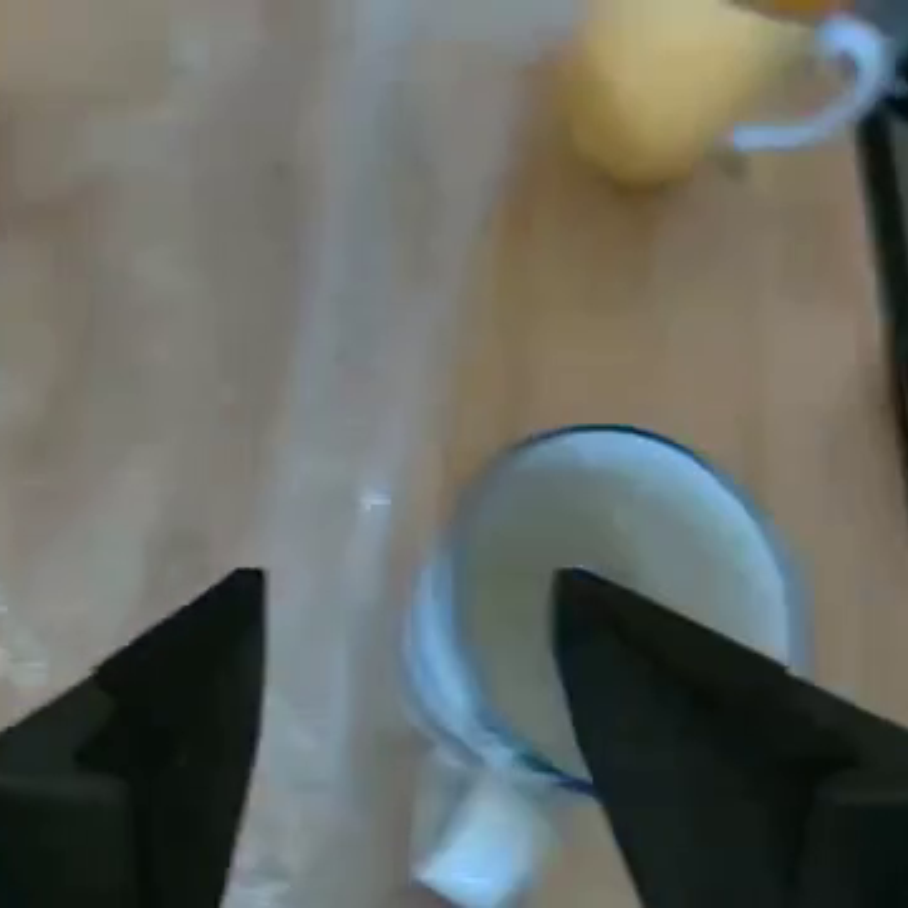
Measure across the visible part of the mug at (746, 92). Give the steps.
Actual size ≈ 12.4 cm
Edges: (566, 92), (884, 92)
Size in the image = 884 − 566 = 318 px
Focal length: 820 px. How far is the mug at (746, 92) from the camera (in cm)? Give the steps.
Distance from the camera = focal length × actual size / size in the image = 820 × 12.4 / 318 = 32.0 cm
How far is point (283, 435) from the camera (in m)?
0.29
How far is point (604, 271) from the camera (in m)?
0.34
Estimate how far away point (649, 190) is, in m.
0.36
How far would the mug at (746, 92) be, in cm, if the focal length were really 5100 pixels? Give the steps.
Distance from the camera = focal length × actual size / size in the image = 5100 × 12.4 / 318 = 198.9 cm
